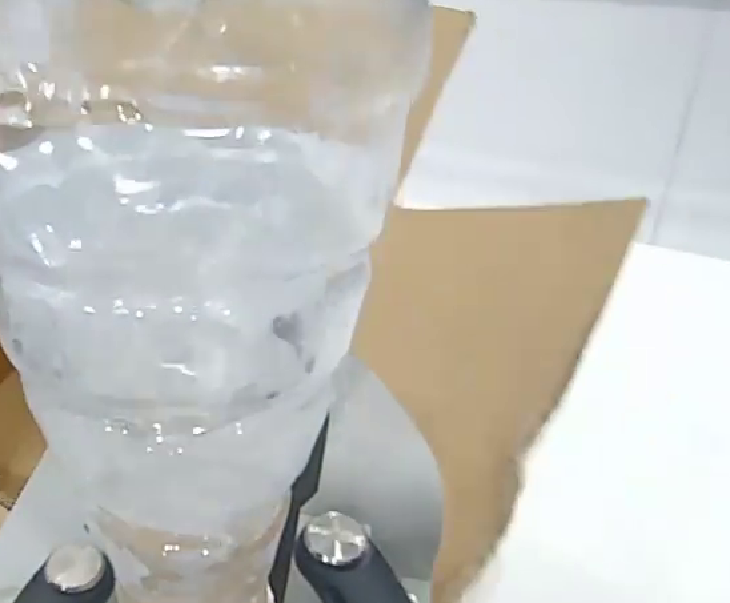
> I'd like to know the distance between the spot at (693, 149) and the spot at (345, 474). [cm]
156.1
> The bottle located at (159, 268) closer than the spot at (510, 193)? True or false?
True.
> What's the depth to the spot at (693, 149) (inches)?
58.2
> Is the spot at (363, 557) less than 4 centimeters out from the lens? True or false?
False.
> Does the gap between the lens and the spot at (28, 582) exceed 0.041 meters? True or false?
True.
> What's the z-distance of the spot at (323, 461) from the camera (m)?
0.099
